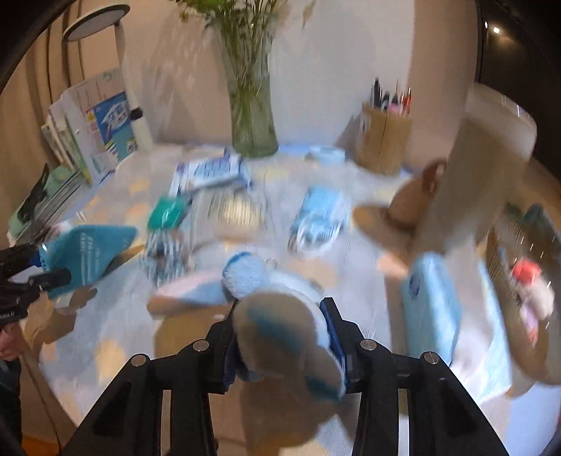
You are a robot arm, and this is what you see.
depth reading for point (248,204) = 23.2 centimeters
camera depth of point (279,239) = 24.4 centimeters
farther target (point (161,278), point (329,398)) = point (161,278)
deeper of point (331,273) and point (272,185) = point (272,185)
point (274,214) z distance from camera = 27.0 centimeters
